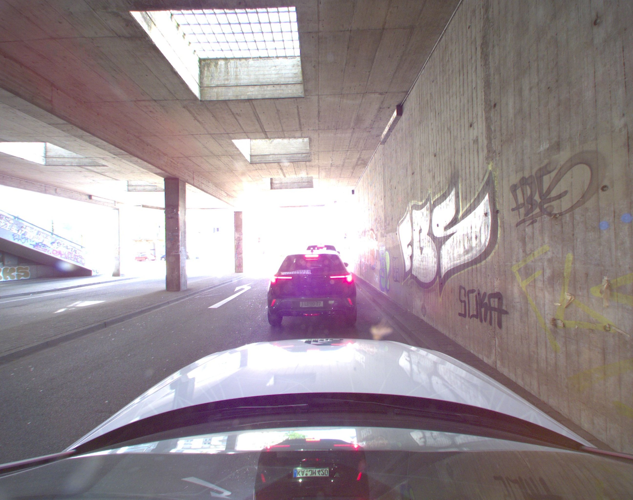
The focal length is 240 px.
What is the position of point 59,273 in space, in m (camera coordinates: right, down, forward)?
(-16.89, 1.58, 15.33)

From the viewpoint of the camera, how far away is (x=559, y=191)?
201cm

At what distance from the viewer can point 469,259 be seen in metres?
3.25

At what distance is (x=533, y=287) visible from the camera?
227 centimetres

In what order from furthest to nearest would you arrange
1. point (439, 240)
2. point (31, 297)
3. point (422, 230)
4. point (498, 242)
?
point (31, 297), point (422, 230), point (439, 240), point (498, 242)

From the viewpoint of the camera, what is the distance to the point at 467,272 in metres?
3.30

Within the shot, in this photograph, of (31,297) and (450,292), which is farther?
(31,297)

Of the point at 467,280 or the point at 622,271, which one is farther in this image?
the point at 467,280

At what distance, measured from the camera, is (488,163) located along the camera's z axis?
9.35 feet

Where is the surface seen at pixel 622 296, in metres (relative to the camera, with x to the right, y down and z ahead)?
(2.06, 0.33, 1.62)

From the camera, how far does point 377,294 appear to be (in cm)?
743

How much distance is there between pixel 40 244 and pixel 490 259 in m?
19.7

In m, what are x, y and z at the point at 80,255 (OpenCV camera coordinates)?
(-15.02, 0.40, 14.79)

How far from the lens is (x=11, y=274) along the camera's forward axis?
12926mm

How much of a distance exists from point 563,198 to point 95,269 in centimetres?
2203

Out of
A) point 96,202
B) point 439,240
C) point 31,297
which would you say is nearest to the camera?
point 439,240

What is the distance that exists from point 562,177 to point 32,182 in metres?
18.0

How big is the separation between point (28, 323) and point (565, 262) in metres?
8.62

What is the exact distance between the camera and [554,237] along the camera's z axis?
208cm

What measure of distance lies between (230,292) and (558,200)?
8.72 m

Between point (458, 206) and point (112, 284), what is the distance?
52.8 ft

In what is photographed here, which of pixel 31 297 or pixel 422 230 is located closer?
pixel 422 230

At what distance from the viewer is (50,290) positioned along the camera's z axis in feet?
35.0
